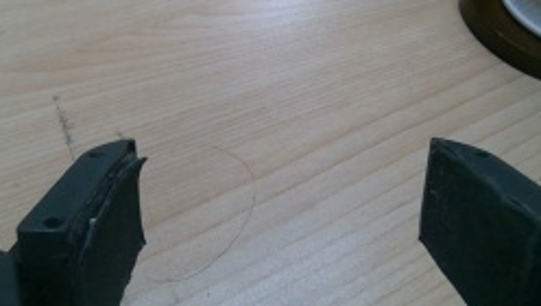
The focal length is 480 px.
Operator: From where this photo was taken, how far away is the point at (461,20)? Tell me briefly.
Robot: Its depth is about 0.260 metres.
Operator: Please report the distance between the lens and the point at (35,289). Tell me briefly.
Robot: 0.067 metres, roughly.
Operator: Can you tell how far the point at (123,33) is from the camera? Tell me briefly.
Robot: It's 0.234 metres away.
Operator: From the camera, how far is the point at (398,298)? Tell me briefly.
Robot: The depth is 0.169 metres.
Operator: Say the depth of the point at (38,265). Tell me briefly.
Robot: Its depth is about 0.066 metres.
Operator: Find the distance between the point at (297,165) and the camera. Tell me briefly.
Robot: 0.197 metres from the camera.
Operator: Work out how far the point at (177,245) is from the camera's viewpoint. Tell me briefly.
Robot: Its depth is about 0.172 metres.
